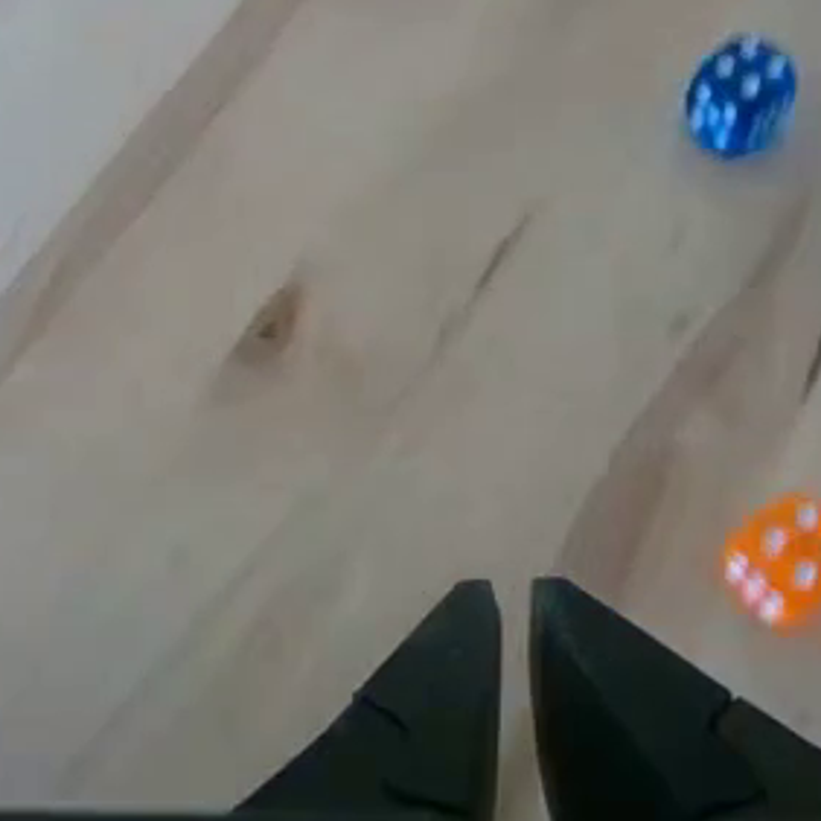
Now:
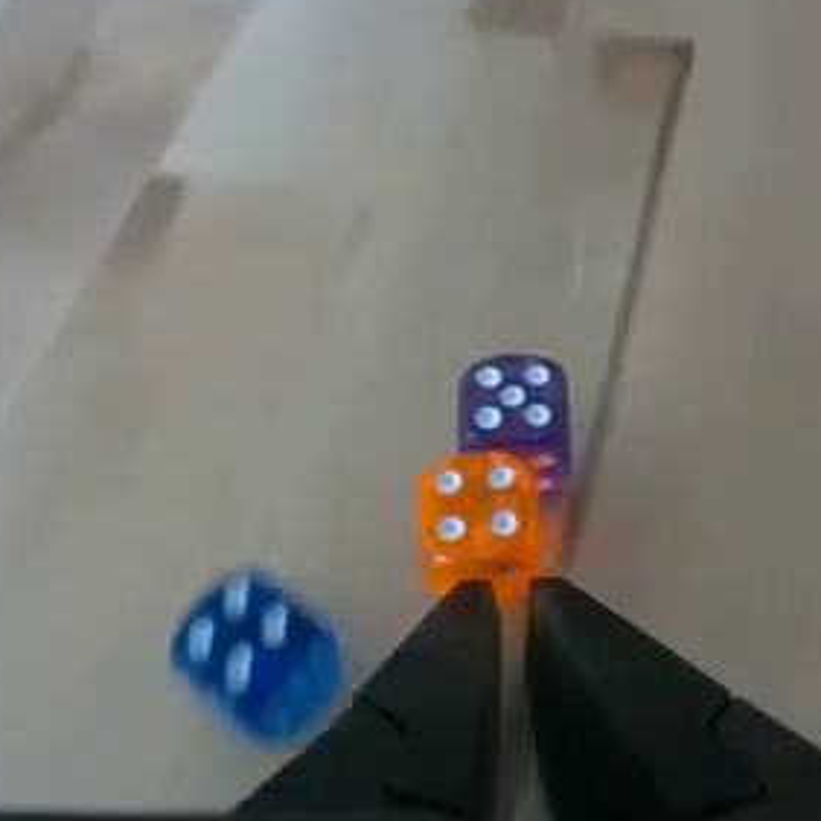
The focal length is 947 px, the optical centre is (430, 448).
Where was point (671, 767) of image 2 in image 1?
on the gripper
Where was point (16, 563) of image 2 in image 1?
[544, 26]
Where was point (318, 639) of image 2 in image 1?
[791, 88]
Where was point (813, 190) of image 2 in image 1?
out of view
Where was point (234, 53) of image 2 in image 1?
out of view
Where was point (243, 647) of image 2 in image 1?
[749, 77]
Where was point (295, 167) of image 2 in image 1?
out of view
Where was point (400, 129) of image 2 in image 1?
out of view
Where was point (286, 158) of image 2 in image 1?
out of view
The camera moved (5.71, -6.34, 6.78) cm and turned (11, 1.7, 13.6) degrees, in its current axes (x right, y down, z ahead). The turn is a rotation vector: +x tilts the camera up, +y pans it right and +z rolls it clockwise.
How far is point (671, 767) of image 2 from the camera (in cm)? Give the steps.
Same point in image 1: it moves with the camera, so can't triangulate
Depth ~ 6.4 cm
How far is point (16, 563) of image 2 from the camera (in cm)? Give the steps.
Same point in image 1: (544, 26)
Lens distortion: small
Without the rotation = (544, 26) rotated by (-11, -1.7, -13.6) degrees = (434, 218)
Shift in x = 434 - 16 = 418 px
Pixels from centre = 434 - 430 = 4 px
Depth = (focal length * move right - pixels from centre * move ahead) / shift = (947 * 5.71 - 4 * 6.78) / 418 = (5407.37 - 27.12) / 418 = 5380.25 / 418 = 12.9 cm
